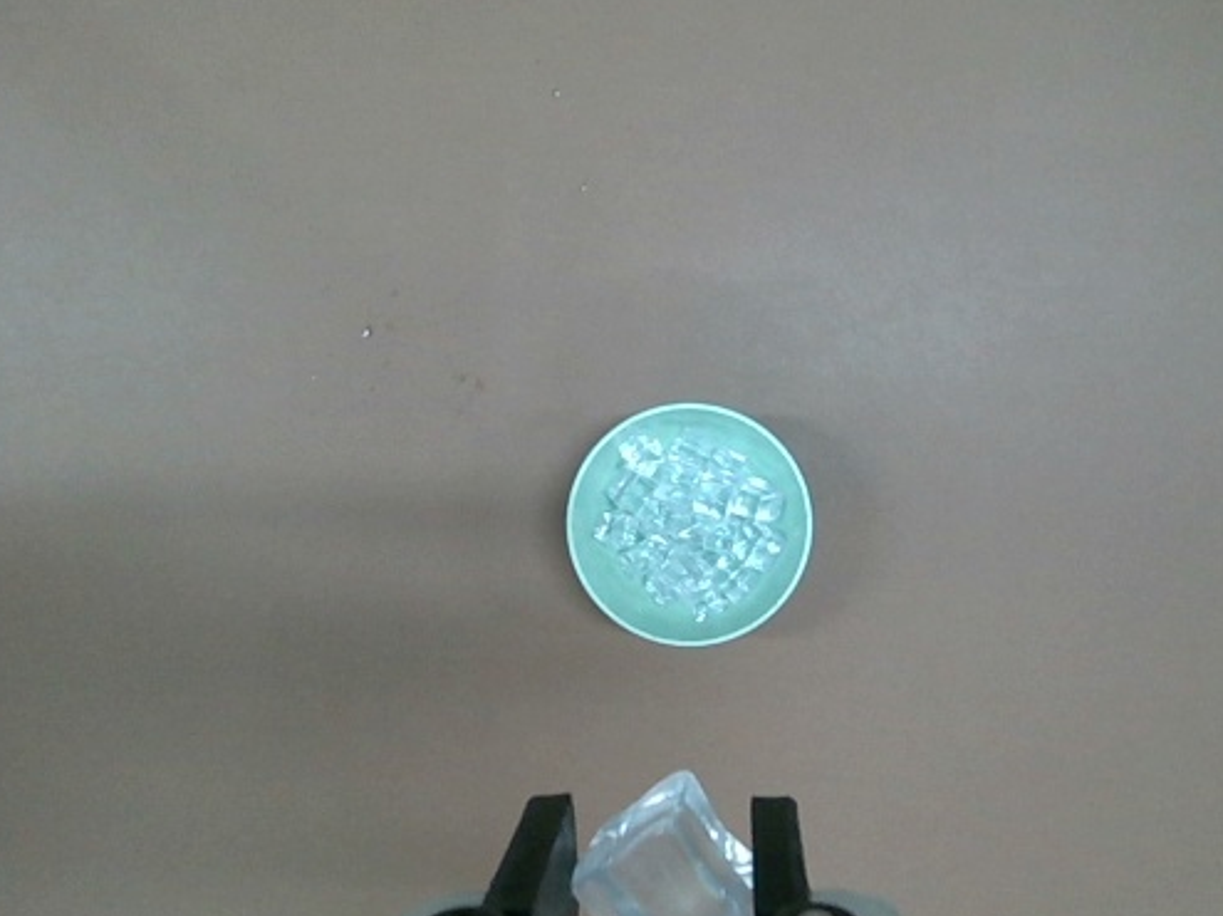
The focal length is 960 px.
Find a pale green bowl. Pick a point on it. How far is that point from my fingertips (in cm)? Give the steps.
Where the fingertips would meet: pixel (660, 847), depth: about 16.4 cm
Pale green bowl: pixel (627, 605), depth: about 54.9 cm
Forward = object depth - fingertip depth = 54.9 - 16.4 = 38.5 cm
Right of the fingertips: about -4.4 cm
Down from the fingertips: about 0.1 cm
Distance = sqrt(forward^2 + right^2 + down^2) = sqrt(38.5^2 + (-4.4)^2 + 0.1^2) = 38.8 cm
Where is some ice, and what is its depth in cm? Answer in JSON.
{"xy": [659, 877], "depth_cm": 15.8}
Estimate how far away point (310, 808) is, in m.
0.597
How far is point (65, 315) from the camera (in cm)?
56.4
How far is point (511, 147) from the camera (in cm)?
55.5
